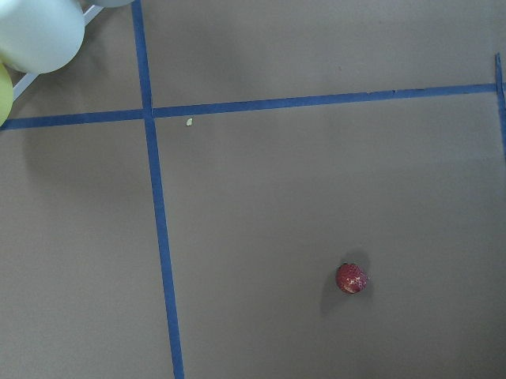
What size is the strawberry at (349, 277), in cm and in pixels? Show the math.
True size ≈ 3.1 cm
Endpoints: (339, 267), (361, 289)
Size in the image = √((361 - 339)² + (289 - 267)²) = 31 px
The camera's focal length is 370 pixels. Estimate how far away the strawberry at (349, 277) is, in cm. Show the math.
Depth = focal length × true size / size in the image = 370 × 3.1 / 31 = 37.0 cm
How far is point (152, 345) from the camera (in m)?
0.363
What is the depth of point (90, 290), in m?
0.354
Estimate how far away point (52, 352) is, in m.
0.348
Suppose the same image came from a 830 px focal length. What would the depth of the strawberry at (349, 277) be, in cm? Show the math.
Depth = focal length × true size / size in the image = 830 × 3.1 / 31 = 83.0 cm
